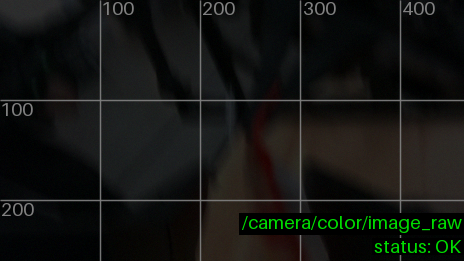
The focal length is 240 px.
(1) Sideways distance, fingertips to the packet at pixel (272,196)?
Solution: Approximately 0.4 inches to the right.
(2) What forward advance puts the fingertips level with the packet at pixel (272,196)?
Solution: The packet at pixel (272,196): 0.3 inches.
